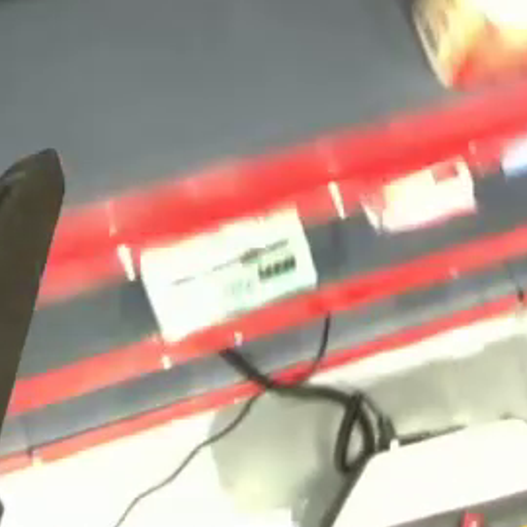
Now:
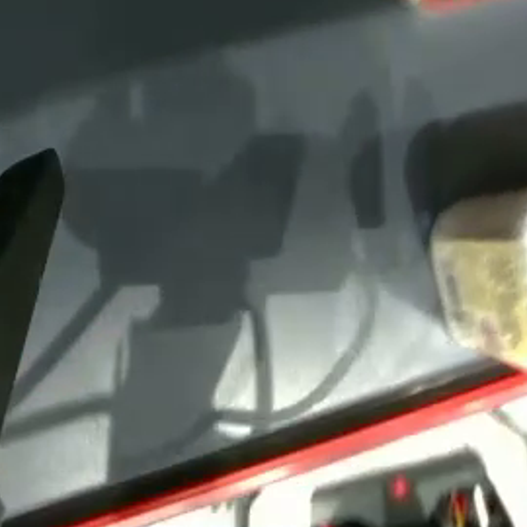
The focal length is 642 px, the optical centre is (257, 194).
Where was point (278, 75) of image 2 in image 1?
out of view
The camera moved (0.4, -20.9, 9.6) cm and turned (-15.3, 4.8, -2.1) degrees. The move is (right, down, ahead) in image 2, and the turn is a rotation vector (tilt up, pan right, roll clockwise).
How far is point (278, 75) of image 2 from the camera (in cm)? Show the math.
Match in image 1: out of view, so can't triangulate
Estimated depth ≈ 23.1 cm
